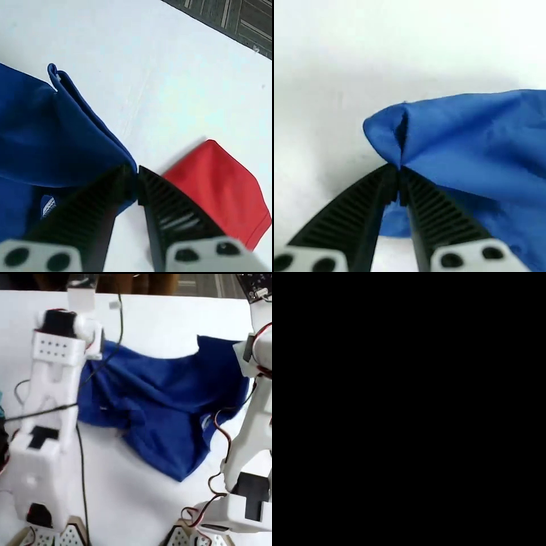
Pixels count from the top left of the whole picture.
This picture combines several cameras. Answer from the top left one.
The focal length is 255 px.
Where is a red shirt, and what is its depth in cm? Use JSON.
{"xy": [220, 187], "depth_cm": 34.1}
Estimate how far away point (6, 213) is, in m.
0.263
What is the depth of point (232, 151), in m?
0.402
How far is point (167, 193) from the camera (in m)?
0.114
